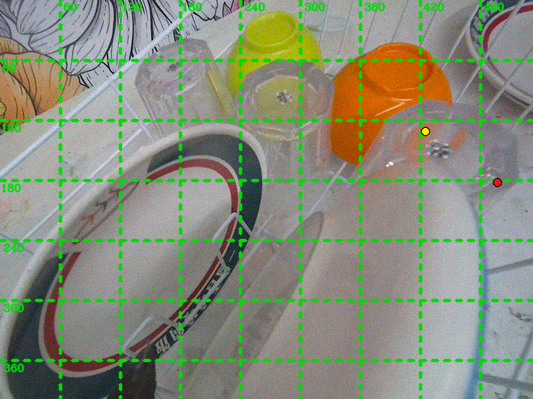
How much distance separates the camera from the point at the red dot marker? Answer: 160 millimetres.
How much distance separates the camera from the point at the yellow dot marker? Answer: 175 millimetres.
